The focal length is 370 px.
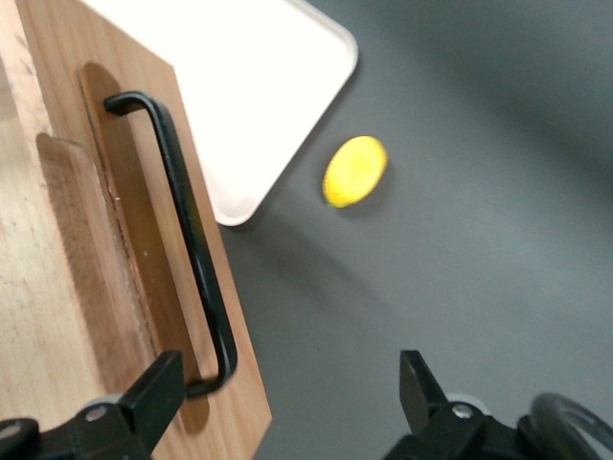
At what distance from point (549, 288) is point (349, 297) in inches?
8.79

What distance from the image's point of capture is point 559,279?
403 mm

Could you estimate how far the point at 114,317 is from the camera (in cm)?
15.5

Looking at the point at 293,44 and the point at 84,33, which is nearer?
the point at 84,33

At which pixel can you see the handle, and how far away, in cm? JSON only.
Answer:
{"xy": [187, 240], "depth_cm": 17.4}

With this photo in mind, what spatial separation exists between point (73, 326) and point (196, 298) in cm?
8.4

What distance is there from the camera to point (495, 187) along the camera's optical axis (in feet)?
1.337

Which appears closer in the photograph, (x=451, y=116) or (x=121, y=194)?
(x=121, y=194)

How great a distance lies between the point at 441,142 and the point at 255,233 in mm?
245

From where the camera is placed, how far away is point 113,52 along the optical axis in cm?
20.1

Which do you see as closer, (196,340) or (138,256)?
(138,256)

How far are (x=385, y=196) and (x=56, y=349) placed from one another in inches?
13.30

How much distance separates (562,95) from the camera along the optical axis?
1.269 feet

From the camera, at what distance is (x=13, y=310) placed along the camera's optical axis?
8.98 inches

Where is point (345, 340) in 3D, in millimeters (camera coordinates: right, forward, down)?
(42, 456, 136)

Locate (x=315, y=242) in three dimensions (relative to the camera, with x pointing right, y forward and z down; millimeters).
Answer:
(6, 451, 15)

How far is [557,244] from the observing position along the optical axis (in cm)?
40.1

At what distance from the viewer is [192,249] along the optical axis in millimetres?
173
